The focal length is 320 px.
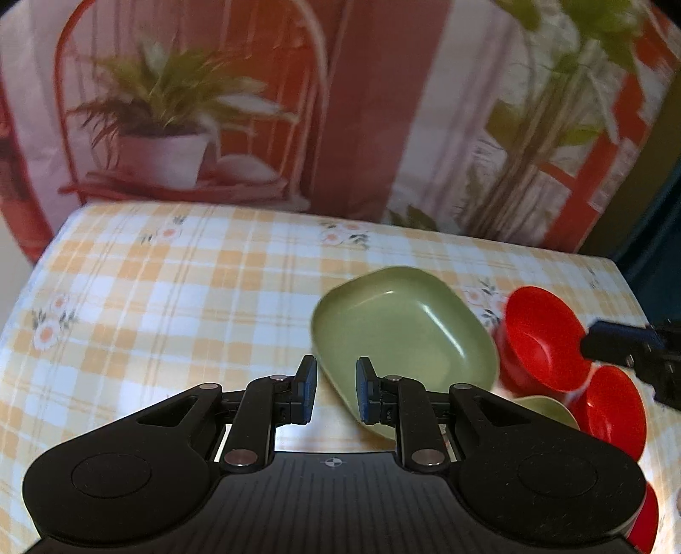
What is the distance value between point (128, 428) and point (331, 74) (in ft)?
1.215

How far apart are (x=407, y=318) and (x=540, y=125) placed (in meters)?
0.324

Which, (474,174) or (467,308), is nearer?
(467,308)

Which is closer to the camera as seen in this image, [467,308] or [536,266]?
[467,308]

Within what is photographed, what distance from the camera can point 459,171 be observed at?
15.66 inches

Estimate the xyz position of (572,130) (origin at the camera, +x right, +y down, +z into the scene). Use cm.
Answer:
(33.5, -22.1, 31.2)

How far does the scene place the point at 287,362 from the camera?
25.0 cm

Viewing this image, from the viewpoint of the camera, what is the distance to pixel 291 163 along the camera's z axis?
15.97 inches

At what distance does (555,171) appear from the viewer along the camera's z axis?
0.367m

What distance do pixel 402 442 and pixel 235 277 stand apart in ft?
0.849

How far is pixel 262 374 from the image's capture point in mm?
240

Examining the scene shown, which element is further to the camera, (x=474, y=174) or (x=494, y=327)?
(x=474, y=174)

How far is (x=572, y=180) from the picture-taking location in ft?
1.225

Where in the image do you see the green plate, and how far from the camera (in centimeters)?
[404,324], 28.6 centimeters

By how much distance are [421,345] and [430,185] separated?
25.2cm

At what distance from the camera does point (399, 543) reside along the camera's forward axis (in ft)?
0.120

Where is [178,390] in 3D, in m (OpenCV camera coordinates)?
(-0.120, 0.080, 0.217)

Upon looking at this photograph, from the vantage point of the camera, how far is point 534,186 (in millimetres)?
395
